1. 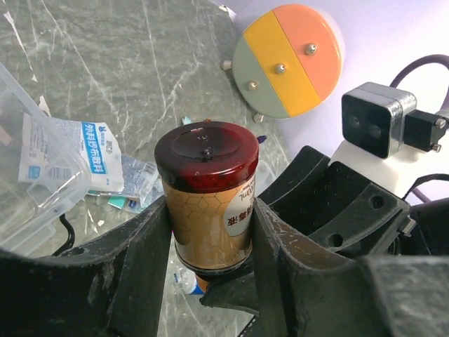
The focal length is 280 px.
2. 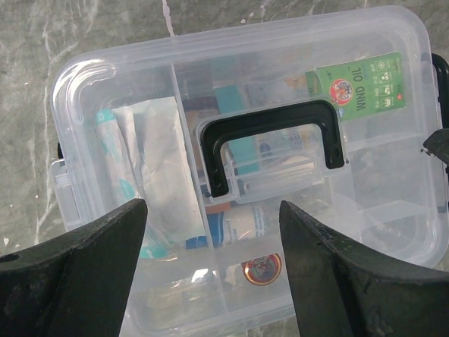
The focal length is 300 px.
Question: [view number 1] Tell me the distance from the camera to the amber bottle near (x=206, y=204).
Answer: 10.6 cm.

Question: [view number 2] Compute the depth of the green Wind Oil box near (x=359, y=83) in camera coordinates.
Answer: 17.6 cm.

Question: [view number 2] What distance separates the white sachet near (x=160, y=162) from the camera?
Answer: 16.1 cm.

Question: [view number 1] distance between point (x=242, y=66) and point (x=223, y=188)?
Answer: 59.4 cm.

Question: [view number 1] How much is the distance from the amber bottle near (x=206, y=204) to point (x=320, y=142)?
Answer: 76.4 cm.

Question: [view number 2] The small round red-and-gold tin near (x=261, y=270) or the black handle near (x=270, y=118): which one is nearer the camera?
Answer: The black handle.

